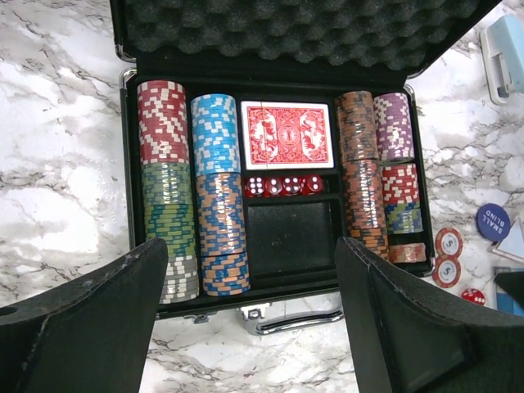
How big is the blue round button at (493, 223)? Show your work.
Real size: about 4.8 cm
Edges: (493, 203), (493, 241)
Apparent size = 241 - 203 = 38 px
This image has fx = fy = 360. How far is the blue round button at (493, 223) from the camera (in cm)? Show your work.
Depth = focal length * real size / apparent size = 360 * 4.8 / 38 = 45.5 cm
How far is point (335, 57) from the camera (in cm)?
33.9
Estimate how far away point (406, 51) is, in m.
0.353
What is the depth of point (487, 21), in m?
0.481
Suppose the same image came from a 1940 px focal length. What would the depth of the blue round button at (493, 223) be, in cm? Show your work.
Depth = focal length * real size / apparent size = 1940 * 4.8 / 38 = 245.1 cm
